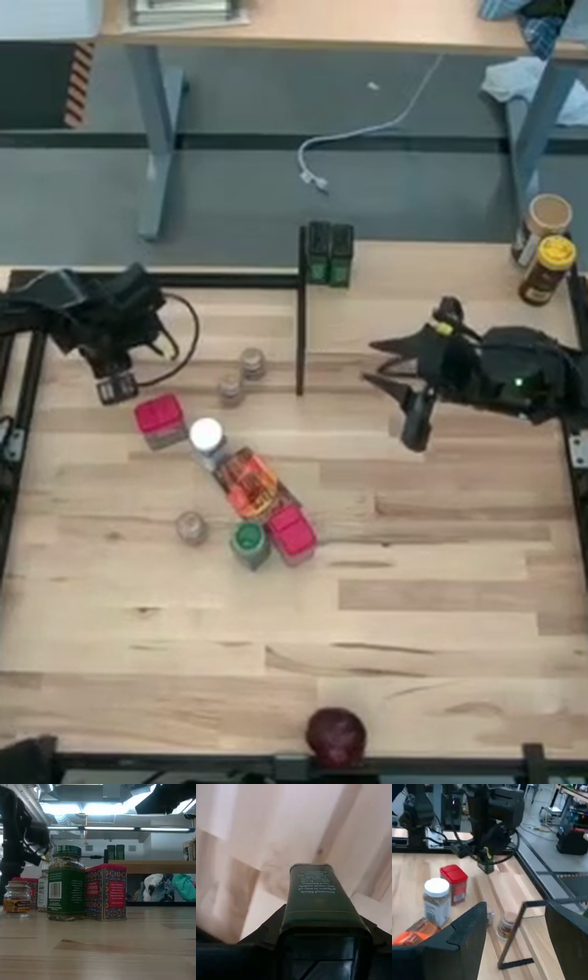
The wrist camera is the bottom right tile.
The straight-line distance between the white-capped bottle seen at (437, 900) and the point at (450, 929) is two hundred eighty-seven millimetres.
The distance of the point at (413, 876) from the point at (529, 906) is about three hundred ninety-one millimetres.
Between the point at (450, 929) and the white-capped bottle seen at (437, 900), the nearer to the camera turns out to be the point at (450, 929).
The point at (569, 879) appears at a camera distance of two thousand one hundred twenty-one millimetres.
In this photo, of the point at (529, 906) and the point at (413, 876), the one closer to the camera is the point at (529, 906).
The z-distance from the camera to the point at (497, 958) is three hundred sixty-five millimetres.
